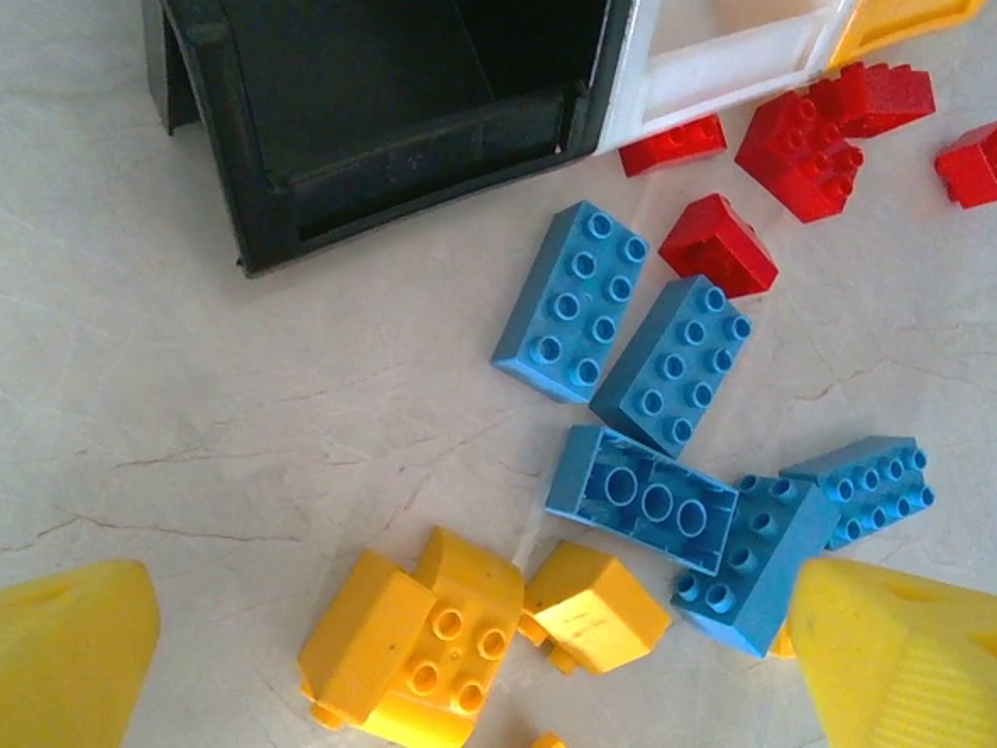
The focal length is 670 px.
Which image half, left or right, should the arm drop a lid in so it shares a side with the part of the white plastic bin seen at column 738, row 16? right
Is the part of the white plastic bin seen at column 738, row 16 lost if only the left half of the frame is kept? yes
